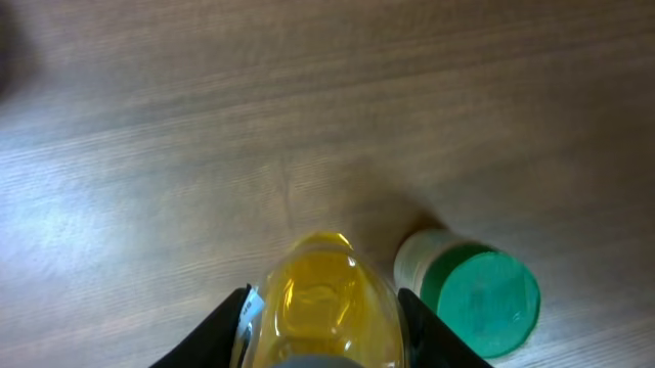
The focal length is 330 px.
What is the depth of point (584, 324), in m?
0.291
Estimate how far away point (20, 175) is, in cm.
23.9
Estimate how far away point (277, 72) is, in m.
0.256
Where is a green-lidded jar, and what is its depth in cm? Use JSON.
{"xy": [474, 284], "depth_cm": 18.9}
